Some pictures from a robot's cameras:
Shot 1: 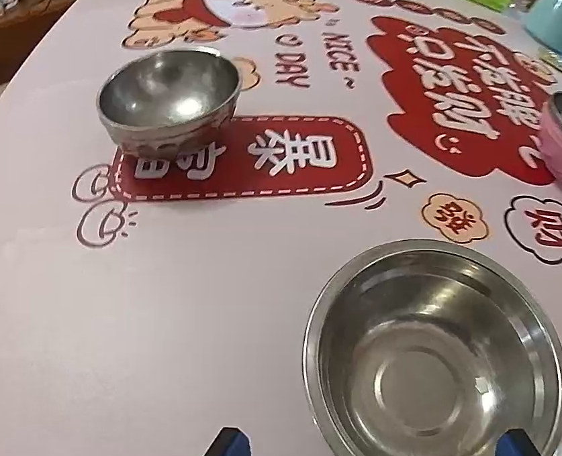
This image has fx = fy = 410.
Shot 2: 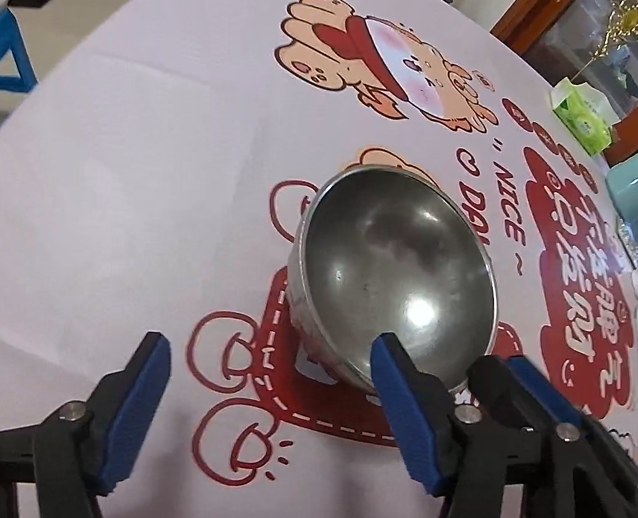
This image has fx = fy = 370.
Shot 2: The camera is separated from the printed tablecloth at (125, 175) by 17.6 centimeters.
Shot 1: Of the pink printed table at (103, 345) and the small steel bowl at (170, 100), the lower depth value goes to the pink printed table.
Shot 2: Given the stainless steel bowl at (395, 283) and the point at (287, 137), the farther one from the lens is the point at (287, 137).
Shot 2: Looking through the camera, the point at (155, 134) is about 19.4 centimeters away.
